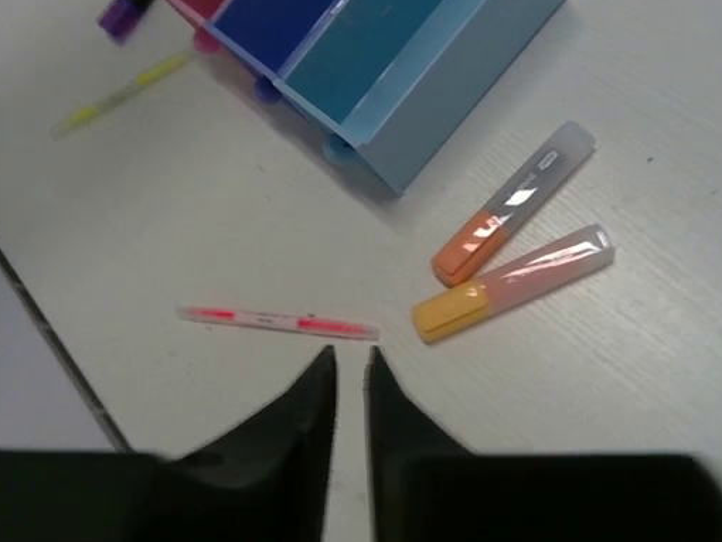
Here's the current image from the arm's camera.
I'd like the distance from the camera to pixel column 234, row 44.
13.6 inches

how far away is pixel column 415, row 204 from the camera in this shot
14.0 inches

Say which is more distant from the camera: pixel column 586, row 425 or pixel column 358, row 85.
pixel column 358, row 85

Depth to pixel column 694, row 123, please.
12.0 inches

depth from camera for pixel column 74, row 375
16.7 inches

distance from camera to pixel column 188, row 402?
15.1 inches

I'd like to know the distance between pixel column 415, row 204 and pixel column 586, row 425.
6.5 inches

